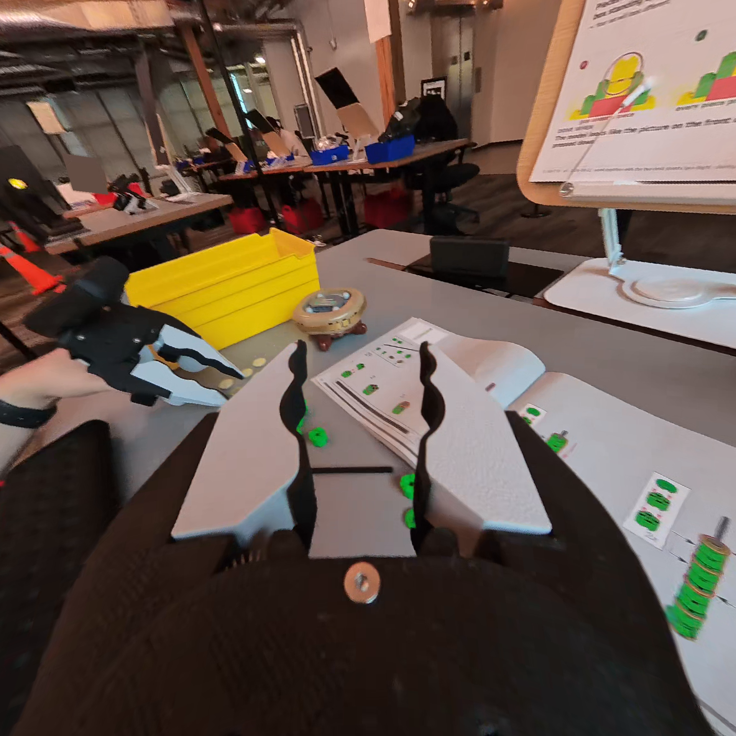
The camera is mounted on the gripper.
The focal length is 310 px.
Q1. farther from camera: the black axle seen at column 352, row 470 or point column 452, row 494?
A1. I'd go with the black axle seen at column 352, row 470.

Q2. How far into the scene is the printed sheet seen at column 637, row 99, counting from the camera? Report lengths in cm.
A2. Depth: 28.1 centimeters.

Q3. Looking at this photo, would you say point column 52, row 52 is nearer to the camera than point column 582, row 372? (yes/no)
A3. No

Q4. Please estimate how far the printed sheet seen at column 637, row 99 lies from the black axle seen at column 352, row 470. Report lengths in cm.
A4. 42.1 centimeters

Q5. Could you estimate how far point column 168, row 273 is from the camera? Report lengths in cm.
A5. The depth is 55.6 centimeters.

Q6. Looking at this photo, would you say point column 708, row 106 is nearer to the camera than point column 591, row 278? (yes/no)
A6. Yes

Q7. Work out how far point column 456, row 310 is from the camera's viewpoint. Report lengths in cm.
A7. The camera is 44.3 centimeters from point column 456, row 310.

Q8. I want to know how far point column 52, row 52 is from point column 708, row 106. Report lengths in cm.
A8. Around 775.9 centimeters, point to point.

